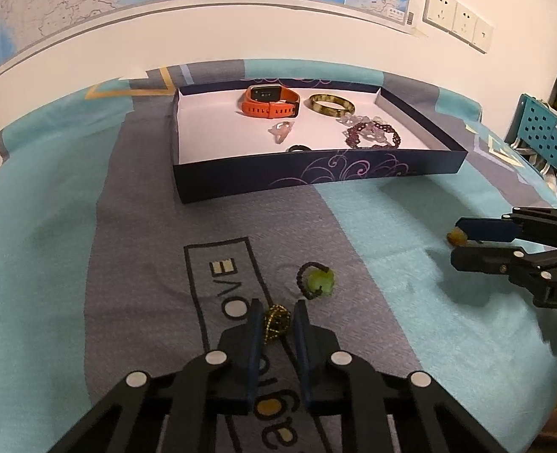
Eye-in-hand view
The photo places the point at (x=200, y=309) at a depth of 12.5 centimeters.
The distance between the lens and the point at (x=317, y=368) is 7.4 centimeters.
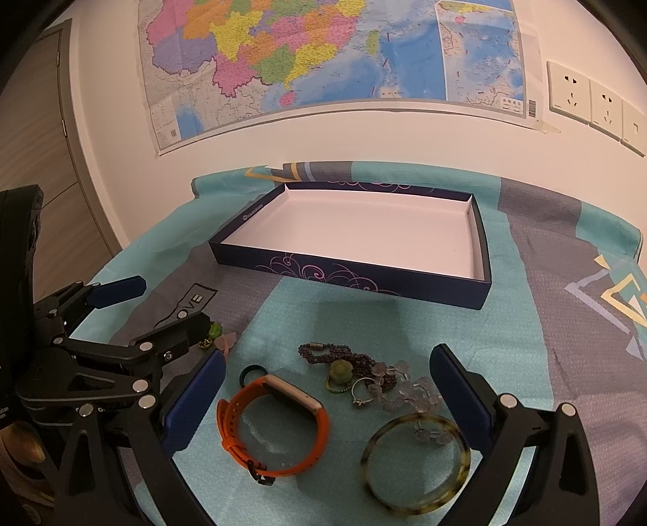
The photo places the point at (x=229, y=473) at a depth of 10.5 centimeters.
The distance between the lens and the point at (x=417, y=122) is 33.7 centimeters.
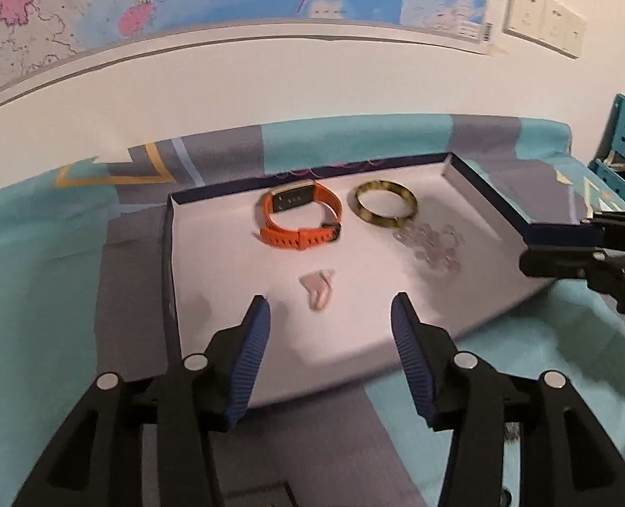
The photo places the point at (x=305, y=268) at a depth of 23.8 centimeters.
The distance between the lens and the point at (x=445, y=416) is 6.5 centimeters.
